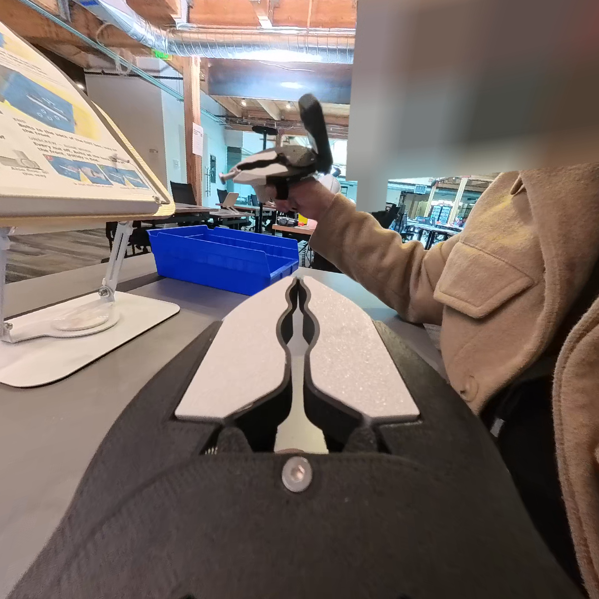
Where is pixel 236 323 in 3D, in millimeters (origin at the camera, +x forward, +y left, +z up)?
(93, 24, -9)

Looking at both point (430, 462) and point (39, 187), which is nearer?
point (430, 462)

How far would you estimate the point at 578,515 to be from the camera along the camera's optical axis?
141 mm

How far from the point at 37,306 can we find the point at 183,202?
3.86 meters

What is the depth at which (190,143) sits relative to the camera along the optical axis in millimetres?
4045

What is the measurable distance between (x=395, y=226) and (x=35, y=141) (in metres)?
5.36

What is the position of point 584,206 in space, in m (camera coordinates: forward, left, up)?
(0.184, -0.209, 0.068)

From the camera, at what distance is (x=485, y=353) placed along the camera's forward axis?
0.25 meters

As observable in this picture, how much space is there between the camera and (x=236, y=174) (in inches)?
16.57

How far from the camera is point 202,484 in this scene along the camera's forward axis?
1.87 inches

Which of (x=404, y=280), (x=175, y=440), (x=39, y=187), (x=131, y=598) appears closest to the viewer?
(x=131, y=598)

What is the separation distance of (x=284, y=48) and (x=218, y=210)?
215.3 cm

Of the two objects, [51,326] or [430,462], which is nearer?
[430,462]

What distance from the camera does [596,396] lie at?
5.65 inches

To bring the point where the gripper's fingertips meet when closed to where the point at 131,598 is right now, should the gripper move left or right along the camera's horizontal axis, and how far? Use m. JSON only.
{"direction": "left", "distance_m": 0.024}

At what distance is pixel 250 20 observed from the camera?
3416mm

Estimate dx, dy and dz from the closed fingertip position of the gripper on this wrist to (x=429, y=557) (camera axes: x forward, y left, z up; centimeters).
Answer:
(-10.3, -2.0, -5.1)

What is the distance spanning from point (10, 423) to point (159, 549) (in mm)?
285

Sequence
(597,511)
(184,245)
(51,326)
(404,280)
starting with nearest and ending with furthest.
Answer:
(597,511)
(51,326)
(404,280)
(184,245)

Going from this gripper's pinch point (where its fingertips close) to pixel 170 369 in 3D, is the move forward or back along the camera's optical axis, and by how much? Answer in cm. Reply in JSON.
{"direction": "back", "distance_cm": 6.8}

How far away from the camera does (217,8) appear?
3.41 meters

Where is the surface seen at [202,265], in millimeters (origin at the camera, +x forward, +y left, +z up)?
(535, 207, 71)

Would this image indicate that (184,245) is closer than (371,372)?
No

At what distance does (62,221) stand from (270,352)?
32.6 centimetres

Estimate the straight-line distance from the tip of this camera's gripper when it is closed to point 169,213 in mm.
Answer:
371

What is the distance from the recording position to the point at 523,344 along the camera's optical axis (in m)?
0.22

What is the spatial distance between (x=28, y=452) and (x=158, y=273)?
1.529ft
